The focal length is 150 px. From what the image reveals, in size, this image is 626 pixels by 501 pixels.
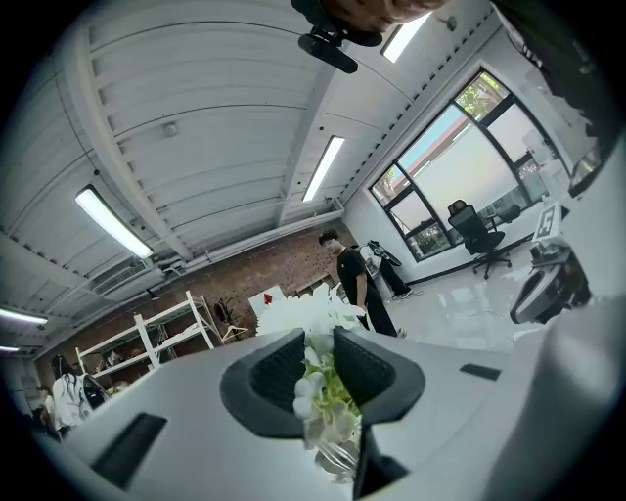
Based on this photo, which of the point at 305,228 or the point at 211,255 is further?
the point at 305,228

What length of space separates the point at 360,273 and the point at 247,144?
5.900 feet

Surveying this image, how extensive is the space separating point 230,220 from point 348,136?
238.3 cm

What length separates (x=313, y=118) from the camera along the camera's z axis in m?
1.24

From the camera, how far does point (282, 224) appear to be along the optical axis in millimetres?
3403

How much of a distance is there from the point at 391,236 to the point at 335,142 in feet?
8.03

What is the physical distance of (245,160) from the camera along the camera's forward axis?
150.6 cm

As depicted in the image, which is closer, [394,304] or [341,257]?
[341,257]

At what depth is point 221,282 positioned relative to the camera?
2.46 meters

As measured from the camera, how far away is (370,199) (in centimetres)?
324.6

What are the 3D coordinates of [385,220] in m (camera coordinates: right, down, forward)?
(1.614, -0.717, 3.137)

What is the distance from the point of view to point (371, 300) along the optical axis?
135.1 centimetres

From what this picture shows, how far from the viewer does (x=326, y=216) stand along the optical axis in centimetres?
343.4

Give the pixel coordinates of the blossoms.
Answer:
(318, 392)

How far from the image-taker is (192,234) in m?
2.01

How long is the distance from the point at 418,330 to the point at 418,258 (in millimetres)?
1890

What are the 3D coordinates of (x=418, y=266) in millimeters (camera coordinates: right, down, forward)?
(2268, 321, 2859)

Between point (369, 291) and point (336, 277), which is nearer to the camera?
point (369, 291)
